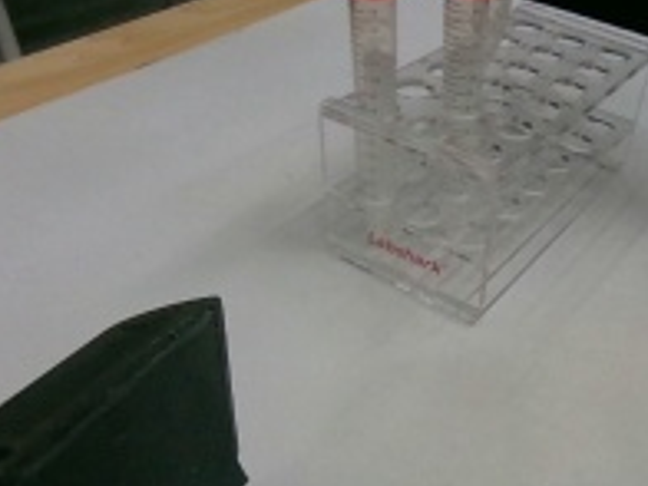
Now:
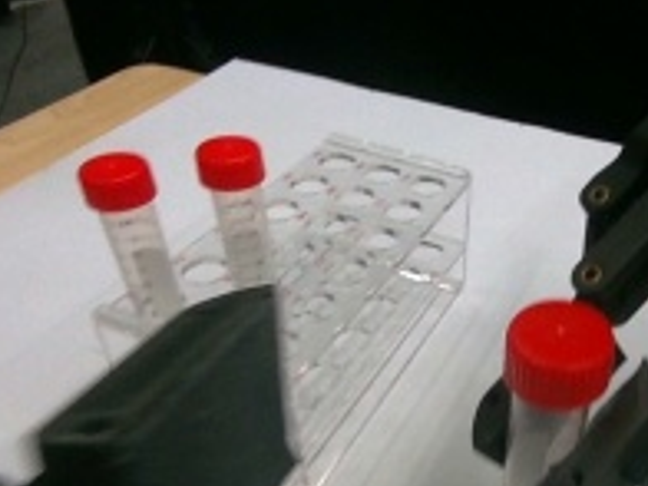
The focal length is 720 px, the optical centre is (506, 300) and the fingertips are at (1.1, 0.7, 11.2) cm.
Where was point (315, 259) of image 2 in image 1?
[511, 97]
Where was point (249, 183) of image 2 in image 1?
out of view
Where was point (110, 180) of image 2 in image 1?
out of view
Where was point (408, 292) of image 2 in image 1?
[571, 166]
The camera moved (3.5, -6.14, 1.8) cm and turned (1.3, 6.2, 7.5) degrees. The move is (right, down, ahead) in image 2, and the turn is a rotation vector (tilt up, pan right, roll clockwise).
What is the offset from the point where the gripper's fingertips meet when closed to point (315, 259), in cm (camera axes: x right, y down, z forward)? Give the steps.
In image 1: (511, 97)
Lens distortion: small
Without the rotation = (511, 97) rotated by (-1.3, -6.2, -7.5) degrees = (408, 119)
Shift in y = 119 - 259 = -140 px
Pixels from centre = 119 - 300 = -181 px
Depth = (focal length * move down - pixels from centre * move ahead) / shift = (720 * (-6.14) - (-181) * 1.8) / (-140) = (-4420.8 - (-325.8)) / (-140) = -4095 / (-140) = 29.2 cm
Right of the camera = (x - centre x) * depth / focal length = (315 - 506) * 29.2 / 720 = -7.7 cm
Down from the camera = (y - centre y) * depth / focal length = (259 - 300) * 29.2 / 720 = -1.7 cm
Offset = (right, down, depth) - fingertips = (-7.7, -1.7, 29.2) - (1.1, 0.7, 11.2) = (-8.8, -2.4, 18.0) cm
If I closed now, would that point be between the fingertips? no
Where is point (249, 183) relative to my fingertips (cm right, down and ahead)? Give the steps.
In image 1: out of view, so can't triangulate
Depth: about 23.4 cm
Right of the camera = (x - centre x) * depth / focal length = (249 - 506) * 23.4 / 720 = -8.4 cm
Down from the camera = (y - centre y) * depth / focal length = (183 - 300) * 23.4 / 720 = -3.8 cm
Offset = (right, down, depth) - fingertips = (-8.4, -3.8, 23.4) - (1.1, 0.7, 11.2) = (-9.5, -4.5, 12.2) cm
If I closed now, would that point be between the fingertips? no
